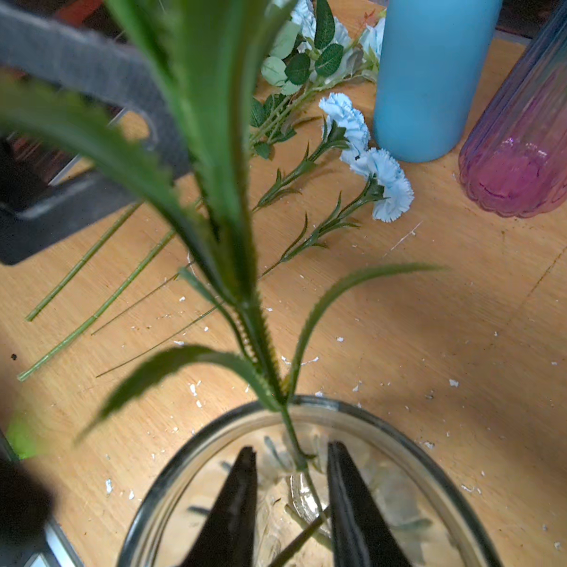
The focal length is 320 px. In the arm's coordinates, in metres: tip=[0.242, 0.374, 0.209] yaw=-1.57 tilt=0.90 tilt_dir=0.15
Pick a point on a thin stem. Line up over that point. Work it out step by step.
Thin stem: at (68, 339)
Going straight down, the gripper lands at: (294, 458)
Offset right in the picture ≈ -0.285 m
Offset up in the picture ≈ 0.094 m
Picture right, in the arm's axes = (cos(yaw), sin(yaw)) = (cos(-1.57), sin(-1.57)) = (0.001, -1.000)
Picture up, in the arm's axes = (-sin(yaw), cos(yaw)) = (1.000, 0.001)
Move = offset right × picture right + offset up × picture up = -0.285 × (0.001, -1.000) + 0.094 × (1.000, 0.001) = (0.094, 0.285) m
Goal = tip + move = (0.242, 0.374) + (0.094, 0.285) = (0.336, 0.659) m
Length of the move = √(0.094² + 0.285²) = 0.300 m
Already lined up (within 0.02 m)? 0.300 ≥ 0.02, so no
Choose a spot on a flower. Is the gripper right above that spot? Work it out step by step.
Flower: at (374, 162)
Going straight down, the gripper lands at: (294, 458)
Offset right in the picture ≈ 0.059 m
Offset up in the picture ≈ 0.230 m
Picture right, in the arm's axes = (cos(yaw), sin(yaw)) = (cos(-1.57), sin(-1.57)) = (0.001, -1.000)
Picture up, in the arm's axes = (-sin(yaw), cos(yaw)) = (1.000, 0.001)
Move = offset right × picture right + offset up × picture up = 0.059 × (0.001, -1.000) + 0.230 × (1.000, 0.001) = (0.230, -0.059) m
Goal = tip + move = (0.242, 0.374) + (0.230, -0.059) = (0.472, 0.315) m
Length of the move = √(0.230² + (-0.059)²) = 0.237 m
Lined up (within 0.02 m)? 0.237 ≥ 0.02, so no
